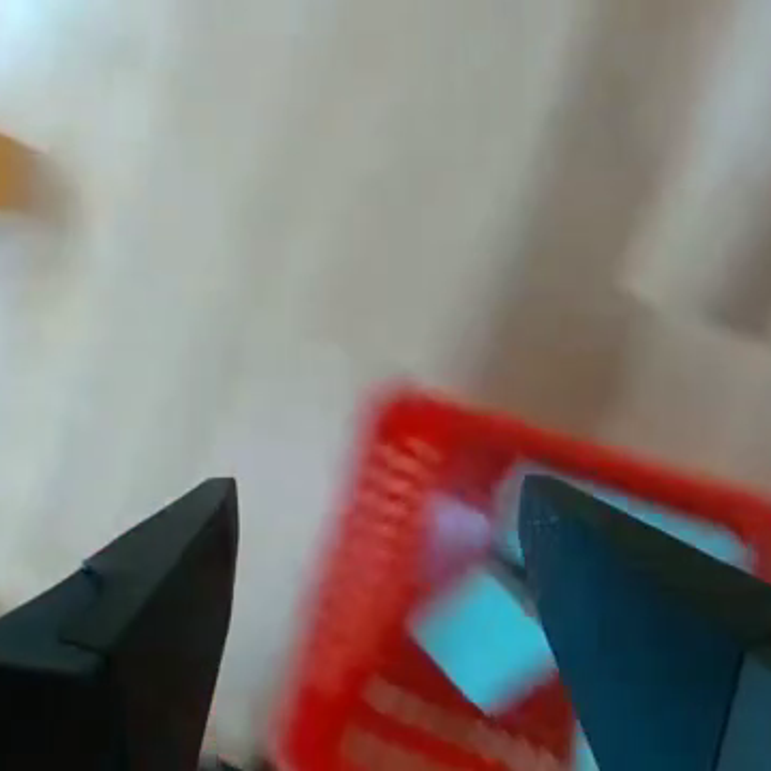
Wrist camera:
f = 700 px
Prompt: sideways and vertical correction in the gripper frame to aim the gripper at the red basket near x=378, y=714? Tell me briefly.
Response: It's 0.007m to the right and 0.118m down.

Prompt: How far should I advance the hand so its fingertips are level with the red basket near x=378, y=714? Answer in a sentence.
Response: The remaining forward travel before the fingers are even with the red basket near x=378, y=714 is 0.077m.

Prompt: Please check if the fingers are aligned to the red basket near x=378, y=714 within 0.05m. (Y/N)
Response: N

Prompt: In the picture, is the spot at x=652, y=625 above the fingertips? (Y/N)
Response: N.

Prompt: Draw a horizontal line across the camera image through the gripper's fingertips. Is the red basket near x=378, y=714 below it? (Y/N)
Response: Y.

